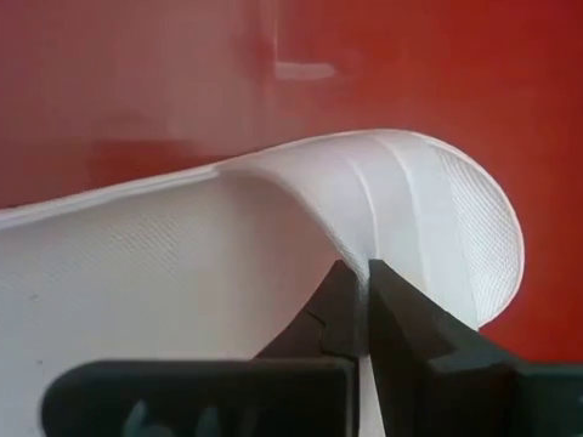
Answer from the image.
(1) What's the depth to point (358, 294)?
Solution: 3.5in
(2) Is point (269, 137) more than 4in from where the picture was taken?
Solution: yes
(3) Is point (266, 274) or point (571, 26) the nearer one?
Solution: point (266, 274)
